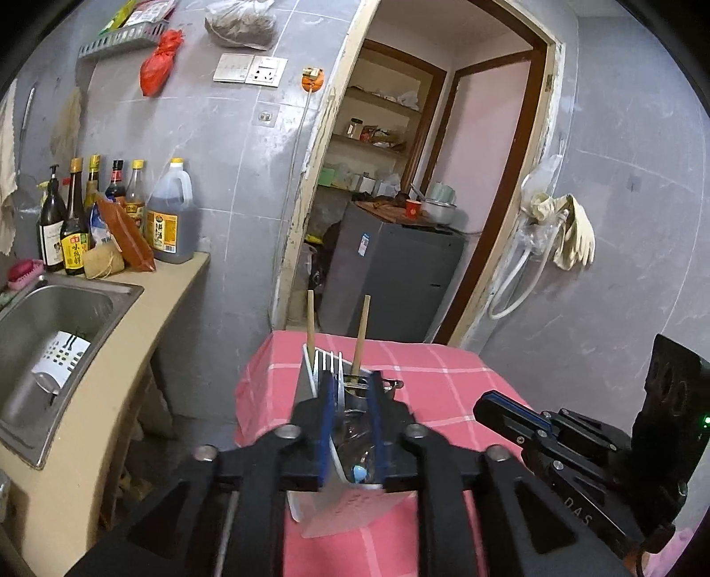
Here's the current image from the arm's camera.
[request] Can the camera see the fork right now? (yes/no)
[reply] yes
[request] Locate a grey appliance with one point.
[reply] <391, 280>
